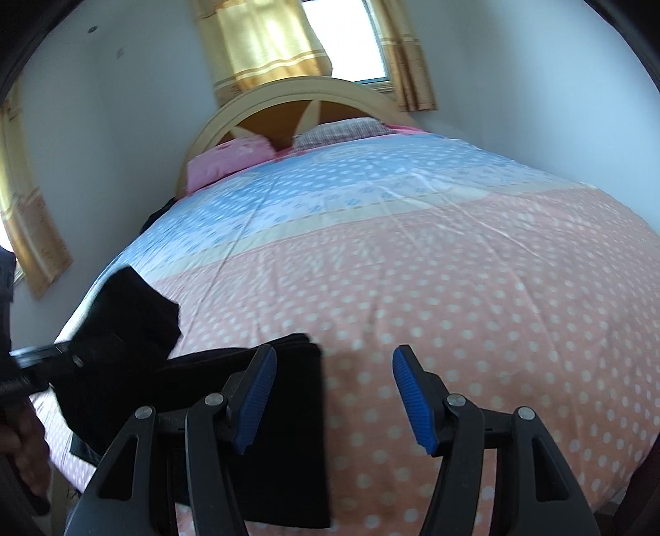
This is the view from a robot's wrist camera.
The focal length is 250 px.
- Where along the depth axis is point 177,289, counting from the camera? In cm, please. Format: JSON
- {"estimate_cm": 39.7}
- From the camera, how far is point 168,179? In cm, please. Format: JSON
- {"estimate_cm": 166.0}
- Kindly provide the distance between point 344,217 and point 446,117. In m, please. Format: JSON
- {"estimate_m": 1.805}
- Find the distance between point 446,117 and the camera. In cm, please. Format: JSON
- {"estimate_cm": 150.8}
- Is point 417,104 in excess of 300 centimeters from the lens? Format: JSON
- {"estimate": false}
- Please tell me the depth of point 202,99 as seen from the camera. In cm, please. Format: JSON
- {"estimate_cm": 134.1}
